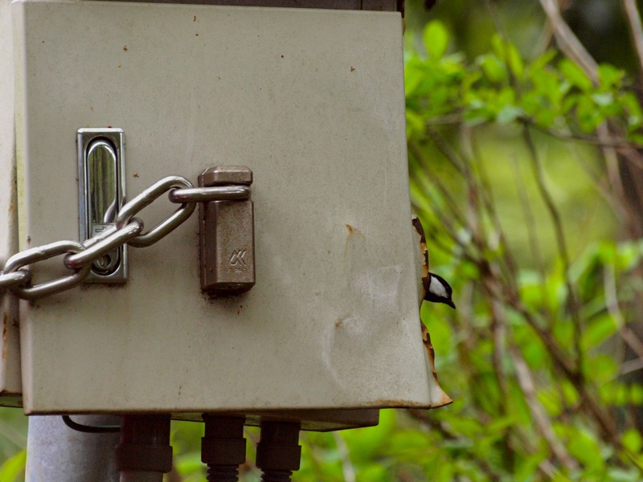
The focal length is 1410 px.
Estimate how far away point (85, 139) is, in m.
1.138
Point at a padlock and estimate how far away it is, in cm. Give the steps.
Pixel: (226, 234)
Edges: (226, 165), (227, 294)
Apparent size = √((227 − 226)² + (294 − 165)²) = 129 px
Physical size ≈ 10.3 cm
Depth = focal length × physical size ÷ apparent size = 1410 × 10.3 ÷ 129 = 112.6 cm
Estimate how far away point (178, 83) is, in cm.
116.2
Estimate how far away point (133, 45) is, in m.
1.160
